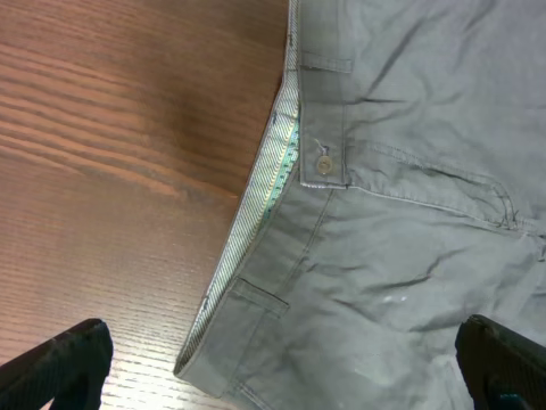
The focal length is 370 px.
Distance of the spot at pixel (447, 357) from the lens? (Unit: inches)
12.4 inches
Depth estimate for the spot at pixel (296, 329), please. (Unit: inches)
11.5 inches
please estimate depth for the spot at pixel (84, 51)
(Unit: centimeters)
28.5 centimeters
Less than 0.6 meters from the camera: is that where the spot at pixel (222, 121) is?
yes
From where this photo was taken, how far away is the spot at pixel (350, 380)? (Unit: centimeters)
29.9 centimeters
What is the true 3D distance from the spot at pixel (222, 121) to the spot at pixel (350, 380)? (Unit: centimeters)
23.6 centimeters
